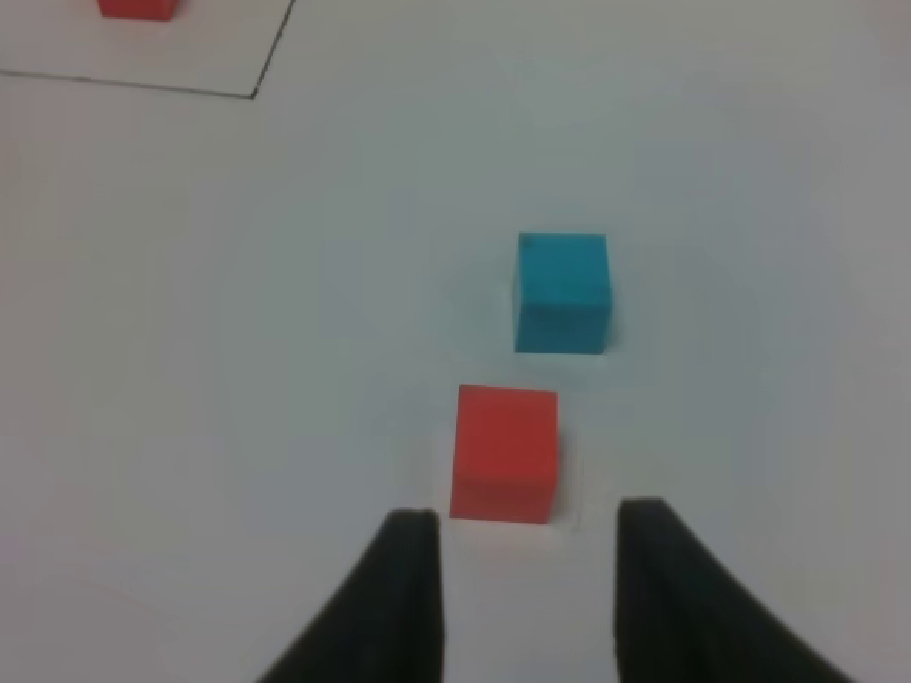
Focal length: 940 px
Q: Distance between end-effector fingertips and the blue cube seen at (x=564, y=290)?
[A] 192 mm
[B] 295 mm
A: [B]
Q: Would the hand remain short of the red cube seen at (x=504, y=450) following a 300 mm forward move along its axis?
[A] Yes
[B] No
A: [B]
